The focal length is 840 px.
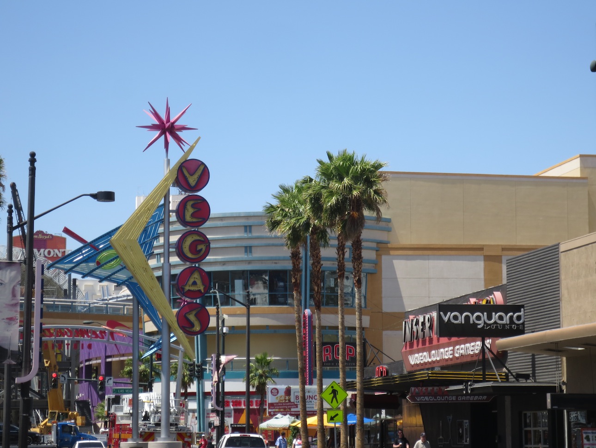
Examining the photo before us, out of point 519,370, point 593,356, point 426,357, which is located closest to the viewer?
point 593,356

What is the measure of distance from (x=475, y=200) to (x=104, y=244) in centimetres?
4084

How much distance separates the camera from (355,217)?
33781 millimetres

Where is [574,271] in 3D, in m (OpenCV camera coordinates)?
(7.78, 1.35, 23.72)

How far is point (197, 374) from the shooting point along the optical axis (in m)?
52.8

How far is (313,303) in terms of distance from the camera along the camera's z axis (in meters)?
65.3

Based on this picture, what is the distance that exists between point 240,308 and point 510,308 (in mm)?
37840

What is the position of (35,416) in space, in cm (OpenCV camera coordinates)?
(-2026, 1483, 6506)

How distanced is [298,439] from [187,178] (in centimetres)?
1611

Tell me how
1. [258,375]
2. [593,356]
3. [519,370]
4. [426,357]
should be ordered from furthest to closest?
1. [258,375]
2. [426,357]
3. [519,370]
4. [593,356]

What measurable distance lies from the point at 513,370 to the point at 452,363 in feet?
12.9

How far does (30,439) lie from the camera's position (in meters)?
41.9

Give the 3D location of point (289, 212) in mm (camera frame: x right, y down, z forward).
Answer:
(-376, -527, 39188)

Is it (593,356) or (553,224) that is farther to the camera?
(553,224)

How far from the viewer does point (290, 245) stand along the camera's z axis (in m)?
39.0

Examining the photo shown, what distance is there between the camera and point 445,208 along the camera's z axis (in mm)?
66688

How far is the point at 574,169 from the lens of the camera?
7000cm

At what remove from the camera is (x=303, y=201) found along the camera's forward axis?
38438 millimetres

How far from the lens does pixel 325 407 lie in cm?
5012

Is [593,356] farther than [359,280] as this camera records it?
No

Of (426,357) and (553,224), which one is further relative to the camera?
(553,224)

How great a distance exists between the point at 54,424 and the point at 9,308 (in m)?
33.5

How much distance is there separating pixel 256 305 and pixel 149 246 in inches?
1171
